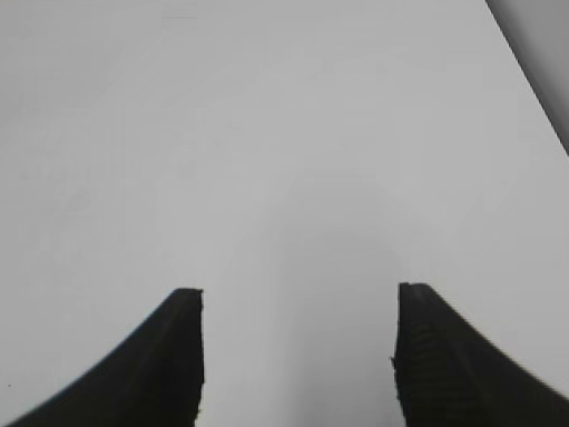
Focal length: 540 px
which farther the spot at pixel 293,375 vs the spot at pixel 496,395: The spot at pixel 293,375.
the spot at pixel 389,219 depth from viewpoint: 0.43 m.
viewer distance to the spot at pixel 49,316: 0.39 m.
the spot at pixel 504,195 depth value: 0.43 m.
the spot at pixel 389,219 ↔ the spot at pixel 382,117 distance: 0.12 m.
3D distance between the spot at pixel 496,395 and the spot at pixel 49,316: 0.37 m.
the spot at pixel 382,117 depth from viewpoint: 0.50 m.
